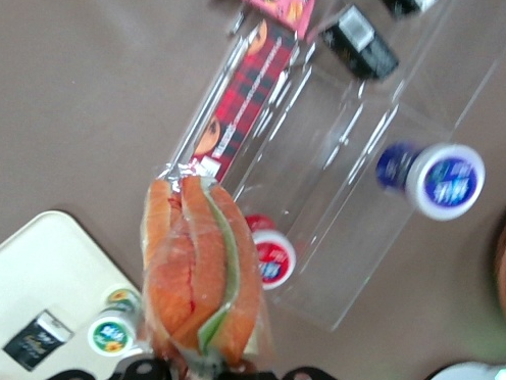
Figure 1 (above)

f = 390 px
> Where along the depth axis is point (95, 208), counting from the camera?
20.2 inches
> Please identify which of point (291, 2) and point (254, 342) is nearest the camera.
point (254, 342)
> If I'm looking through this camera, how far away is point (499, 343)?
24.8 inches
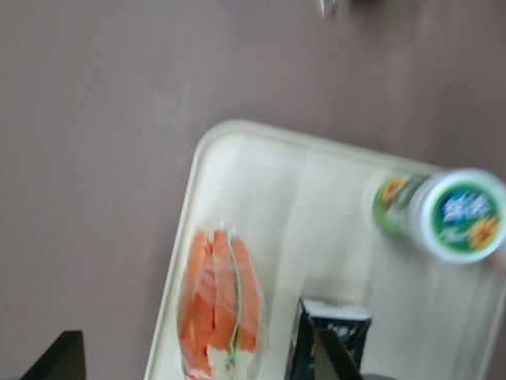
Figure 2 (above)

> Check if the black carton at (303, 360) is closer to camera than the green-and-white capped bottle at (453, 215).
no
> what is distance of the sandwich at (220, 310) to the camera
11.0 inches
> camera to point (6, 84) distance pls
11.7 inches
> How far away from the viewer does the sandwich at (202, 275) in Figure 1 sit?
5.1 inches
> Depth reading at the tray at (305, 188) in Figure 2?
12.5 inches
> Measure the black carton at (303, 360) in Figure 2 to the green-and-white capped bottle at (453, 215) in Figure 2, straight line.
5.9 inches
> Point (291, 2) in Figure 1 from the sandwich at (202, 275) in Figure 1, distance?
15.1 inches
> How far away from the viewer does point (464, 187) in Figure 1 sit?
12.5 inches
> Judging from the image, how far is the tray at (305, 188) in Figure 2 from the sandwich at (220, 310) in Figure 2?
4.5 inches
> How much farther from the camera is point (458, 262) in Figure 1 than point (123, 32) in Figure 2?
11.5 inches
